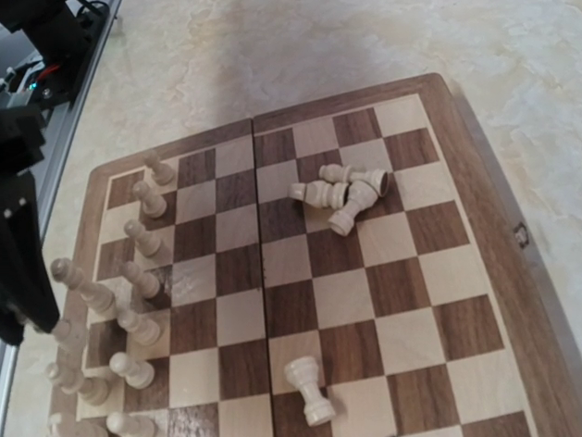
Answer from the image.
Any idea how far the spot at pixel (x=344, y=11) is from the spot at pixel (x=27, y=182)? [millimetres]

353 mm.

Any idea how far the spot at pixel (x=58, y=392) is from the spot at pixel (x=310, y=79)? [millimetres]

310 mm.

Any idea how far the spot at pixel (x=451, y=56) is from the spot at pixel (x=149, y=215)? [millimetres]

274 mm.

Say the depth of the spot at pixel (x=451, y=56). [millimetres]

372 mm.

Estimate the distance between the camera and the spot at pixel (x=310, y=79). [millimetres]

401 mm.

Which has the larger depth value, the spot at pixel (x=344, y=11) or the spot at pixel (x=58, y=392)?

The spot at pixel (x=344, y=11).

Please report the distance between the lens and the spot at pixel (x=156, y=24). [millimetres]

543 mm.

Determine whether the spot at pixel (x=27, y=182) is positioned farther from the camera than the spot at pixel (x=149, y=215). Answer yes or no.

No.

